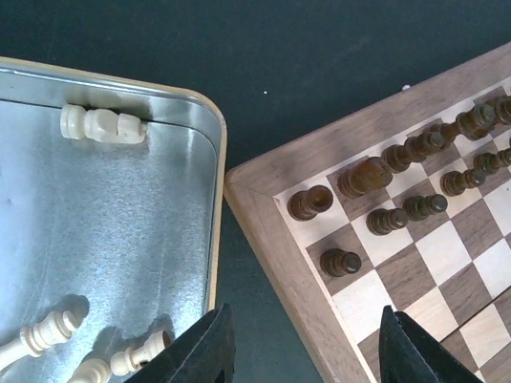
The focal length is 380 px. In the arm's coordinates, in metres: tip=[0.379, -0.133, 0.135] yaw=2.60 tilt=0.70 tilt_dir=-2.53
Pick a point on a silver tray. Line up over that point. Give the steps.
Silver tray: at (110, 227)
Going straight down, the gripper lands at: (237, 297)
Offset right in the image: about -0.068 m
Offset up in the image: about 0.036 m
Image right, in the arm's axes = (cos(yaw), sin(yaw)) = (cos(2.60), sin(2.60)) = (-0.857, 0.516)
Image up, in the arm's axes = (-sin(yaw), cos(yaw)) = (-0.516, -0.857)
Move = offset right * image right + offset up * image up = -0.068 * (-0.857, 0.516) + 0.036 * (-0.516, -0.857) = (0.040, -0.066) m
New position = tip + move = (0.379, -0.133) + (0.040, -0.066) = (0.419, -0.199) m
Distance to move = sqrt(0.040^2 + (-0.066)^2) = 0.077 m
Lined up already (within 0.02 m)? 0.077 >= 0.02, so no
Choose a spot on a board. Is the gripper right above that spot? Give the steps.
Board: at (441, 269)
Going straight down, the gripper lands at: (237, 297)
Offset right in the image: about 0.118 m
Offset up in the image: about 0.016 m
Image right, in the arm's axes = (cos(yaw), sin(yaw)) = (cos(2.60), sin(2.60)) = (-0.857, 0.516)
Image up, in the arm's axes = (-sin(yaw), cos(yaw)) = (-0.516, -0.857)
Move = offset right * image right + offset up * image up = 0.118 * (-0.857, 0.516) + 0.016 * (-0.516, -0.857) = (-0.109, 0.047) m
New position = tip + move = (0.379, -0.133) + (-0.109, 0.047) = (0.270, -0.086) m
Distance to move = sqrt((-0.109)^2 + 0.047^2) = 0.119 m
Lined up (within 0.02 m)? 0.119 >= 0.02, so no
